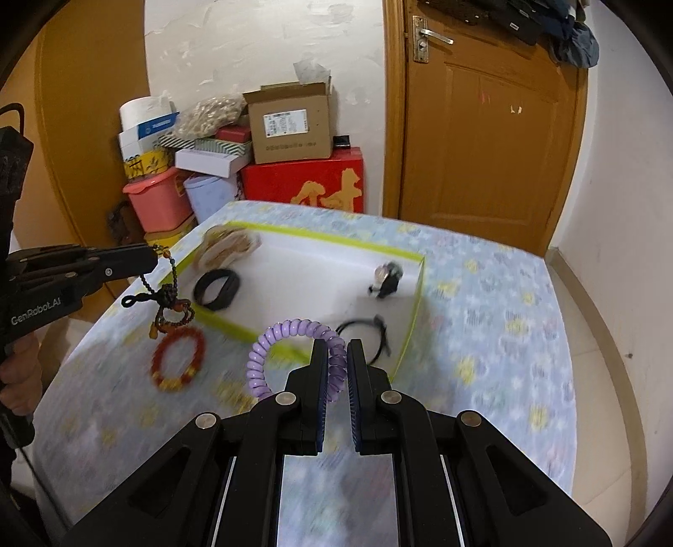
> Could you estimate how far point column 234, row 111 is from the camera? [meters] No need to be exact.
0.60 m
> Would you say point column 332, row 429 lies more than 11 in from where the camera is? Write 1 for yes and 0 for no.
0
